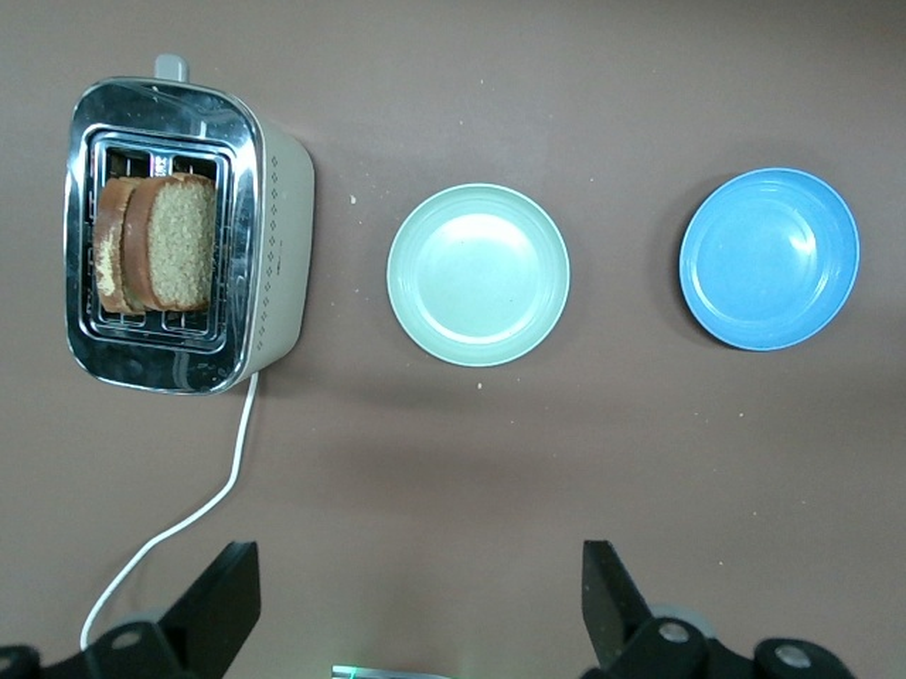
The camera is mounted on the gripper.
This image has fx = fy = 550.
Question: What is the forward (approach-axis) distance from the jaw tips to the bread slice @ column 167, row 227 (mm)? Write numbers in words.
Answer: Two hundred fifty-seven millimetres.

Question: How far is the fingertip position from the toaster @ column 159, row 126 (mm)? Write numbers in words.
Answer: Four hundred eight millimetres.

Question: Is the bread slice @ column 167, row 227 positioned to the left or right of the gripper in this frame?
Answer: Left.

